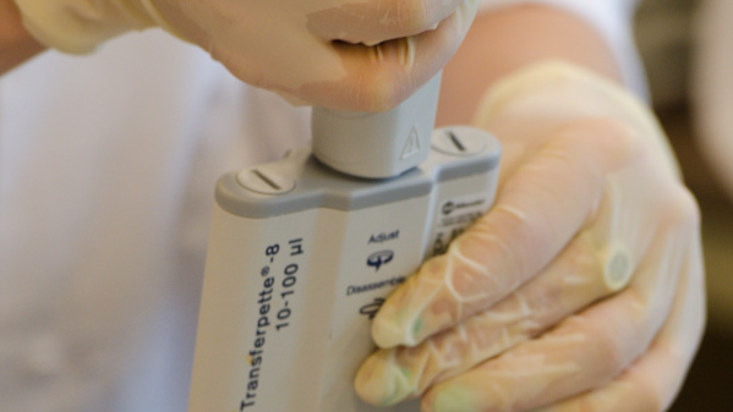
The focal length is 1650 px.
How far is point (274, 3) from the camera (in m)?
0.42
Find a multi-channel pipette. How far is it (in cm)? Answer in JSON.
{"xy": [321, 336], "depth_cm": 45.6}
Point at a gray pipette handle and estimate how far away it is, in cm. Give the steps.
Position in the image: (377, 136)
Edge pixels: (315, 153), (436, 116)
Apparent size = sqrt((436 - 315)^2 + (153 - 116)^2) = 127 px
Real size: about 3.4 cm
Distance from the camera = focal length * real size / apparent size = 1650 * 3.4 / 127 = 44.2 cm
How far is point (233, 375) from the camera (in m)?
0.45
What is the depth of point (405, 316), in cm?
46.0
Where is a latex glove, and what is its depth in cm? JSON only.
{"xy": [554, 275], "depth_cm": 50.5}
